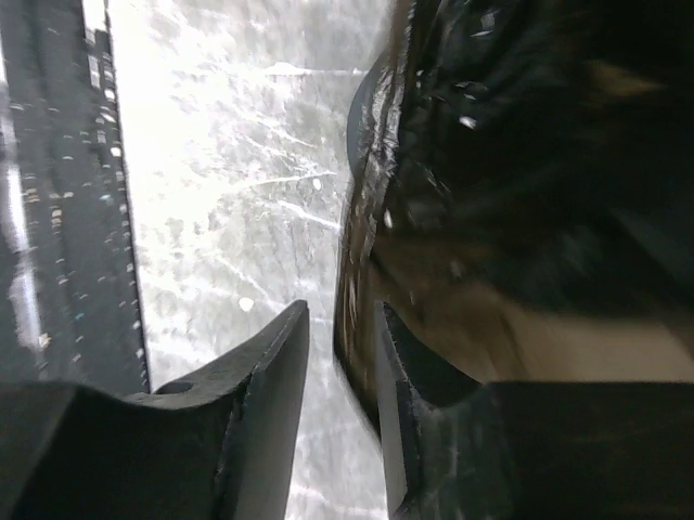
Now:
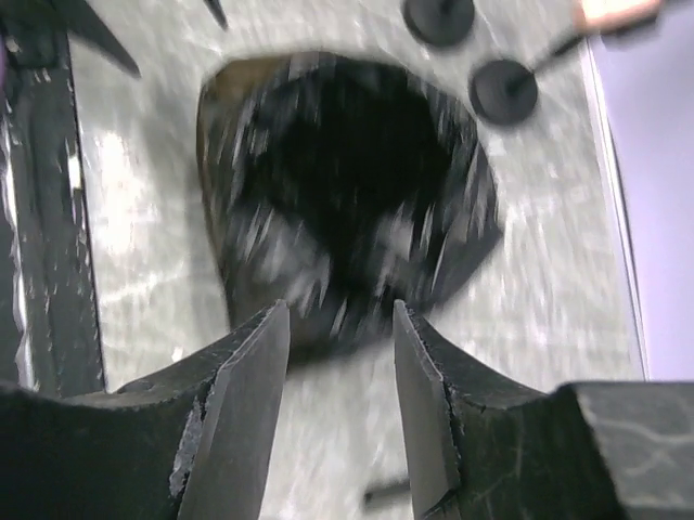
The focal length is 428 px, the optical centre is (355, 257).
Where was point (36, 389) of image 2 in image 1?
[44, 342]
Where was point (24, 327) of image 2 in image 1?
[22, 247]
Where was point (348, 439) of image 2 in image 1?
hidden
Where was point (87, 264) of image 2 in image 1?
[116, 157]
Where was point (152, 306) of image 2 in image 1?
[212, 227]
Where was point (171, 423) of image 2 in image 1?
on the gripper
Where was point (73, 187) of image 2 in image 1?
[91, 30]
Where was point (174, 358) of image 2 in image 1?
[242, 303]
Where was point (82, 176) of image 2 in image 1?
[106, 12]
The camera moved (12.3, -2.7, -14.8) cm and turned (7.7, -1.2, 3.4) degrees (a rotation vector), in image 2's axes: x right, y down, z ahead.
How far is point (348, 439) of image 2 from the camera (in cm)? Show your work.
Match in image 1: hidden, so can't triangulate
Depth ≈ 50.7 cm
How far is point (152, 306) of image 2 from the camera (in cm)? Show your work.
Match in image 1: (212, 227)
Lens distortion: small
With the camera's turn undone = (212, 227) rotated by (-7.7, 1.2, -3.4) degrees = (222, 293)
Parallax in x = 222 − 152 = 70 px
Pixels from centre = 222 − 355 = -133 px
Depth = (focal length × move right − pixels from centre × move ahead) / parallax = (428 × 12.3 − (-133) × (-14.8)) / 70 = (5264.4 − 1968.4) / 70 = 3296 / 70 = 47.1 cm
